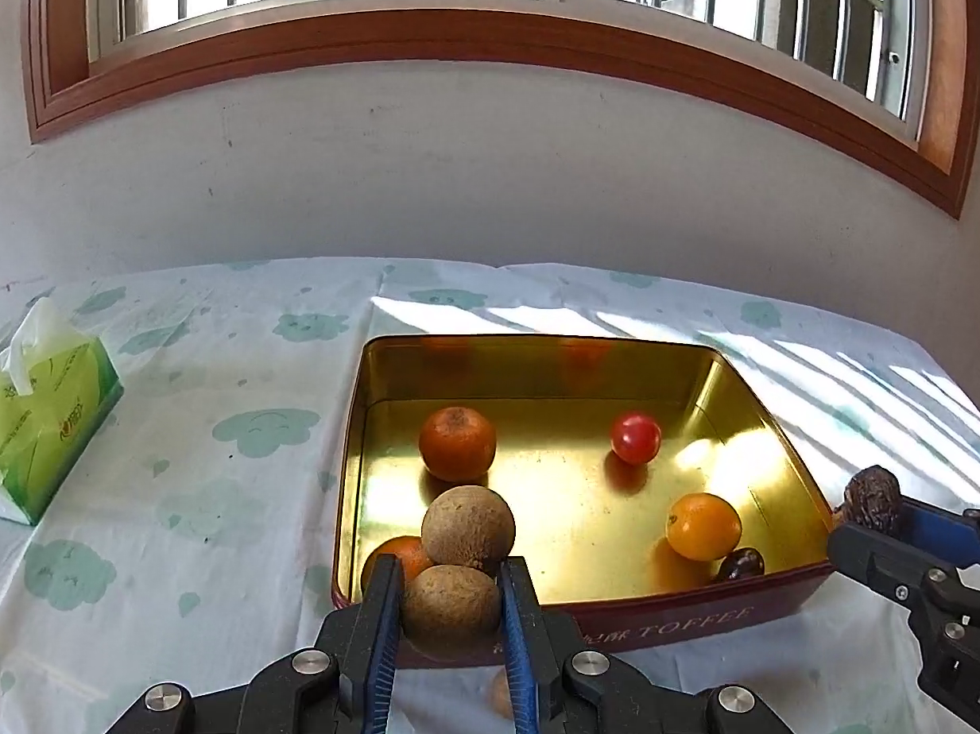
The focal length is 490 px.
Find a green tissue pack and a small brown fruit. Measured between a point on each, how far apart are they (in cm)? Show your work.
Green tissue pack: at (49, 389), depth ≈ 24.6 cm
Small brown fruit: at (469, 526), depth ≈ 12.1 cm
Gap in the image plane ≈ 27.8 cm
Depth gap = 24.6 - 12.1 = 12.5 cm
Straight-line distance = sqrt(gap in the image plane^2 + depth gap^2) = sqrt(27.8^2 + 12.5^2) = 30.5 cm
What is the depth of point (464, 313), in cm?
40.8
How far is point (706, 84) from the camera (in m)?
0.415
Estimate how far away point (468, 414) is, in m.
0.260
